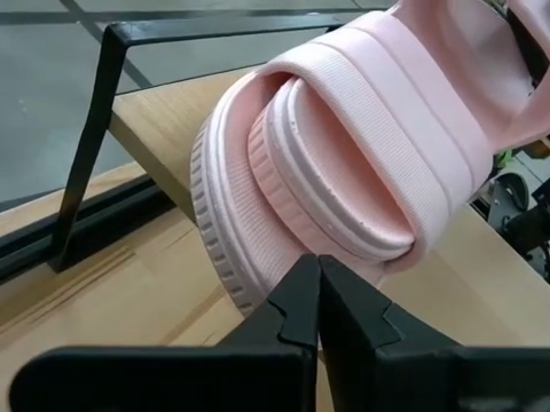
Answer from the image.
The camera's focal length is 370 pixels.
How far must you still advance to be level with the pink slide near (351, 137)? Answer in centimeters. That'd be 3.3 cm.
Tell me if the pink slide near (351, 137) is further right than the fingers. yes
